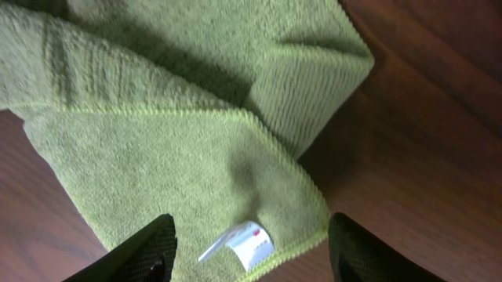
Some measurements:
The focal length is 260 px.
[INFO] fingertip plane to the white tag near column 245, row 238 (centimeters): 2.6
[INFO] fingertip plane to the cloth near column 175, row 94 (centimeters): 3.7
[INFO] jaw alignment to the cloth near column 175, row 94 (centimeters; use signs: + is left and down): 3.2, -4.3
